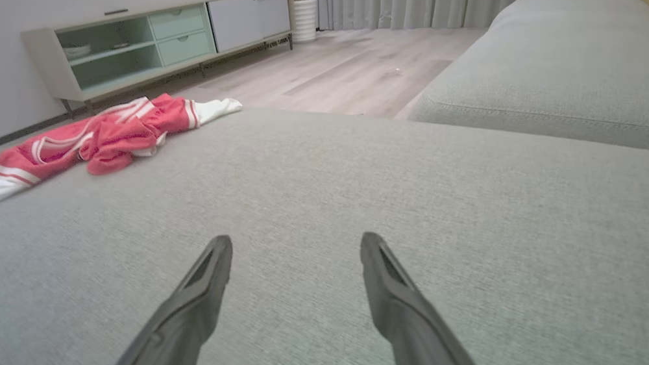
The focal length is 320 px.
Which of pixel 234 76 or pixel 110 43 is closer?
pixel 110 43

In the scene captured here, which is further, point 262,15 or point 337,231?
point 262,15

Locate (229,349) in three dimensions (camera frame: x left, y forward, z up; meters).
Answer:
(0.051, 0.158, -0.089)

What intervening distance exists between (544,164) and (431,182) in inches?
3.99

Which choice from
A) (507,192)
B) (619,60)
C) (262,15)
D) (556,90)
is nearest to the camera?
(507,192)

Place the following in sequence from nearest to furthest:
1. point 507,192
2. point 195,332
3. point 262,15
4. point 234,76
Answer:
point 195,332 → point 507,192 → point 234,76 → point 262,15

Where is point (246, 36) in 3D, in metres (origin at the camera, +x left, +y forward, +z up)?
(0.622, 2.597, 1.151)

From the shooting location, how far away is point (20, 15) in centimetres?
161.3

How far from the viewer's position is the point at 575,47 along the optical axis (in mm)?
705

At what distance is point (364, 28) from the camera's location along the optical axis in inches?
153.64

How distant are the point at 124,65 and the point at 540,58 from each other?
2.195 m

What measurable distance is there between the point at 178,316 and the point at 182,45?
2.441 meters

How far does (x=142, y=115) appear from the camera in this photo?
0.408m

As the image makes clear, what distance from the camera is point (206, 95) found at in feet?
6.711

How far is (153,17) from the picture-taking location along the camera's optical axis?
75.77 inches

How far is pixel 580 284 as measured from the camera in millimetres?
173

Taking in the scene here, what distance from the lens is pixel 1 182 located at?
344mm

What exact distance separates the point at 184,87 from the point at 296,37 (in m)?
1.534

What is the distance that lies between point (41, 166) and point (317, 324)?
1.319 feet

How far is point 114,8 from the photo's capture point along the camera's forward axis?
204.9cm

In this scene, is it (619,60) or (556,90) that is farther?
(619,60)

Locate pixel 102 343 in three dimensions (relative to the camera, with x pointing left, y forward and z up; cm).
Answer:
(13.3, 16.9, -9.7)

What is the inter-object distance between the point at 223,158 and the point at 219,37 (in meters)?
2.355
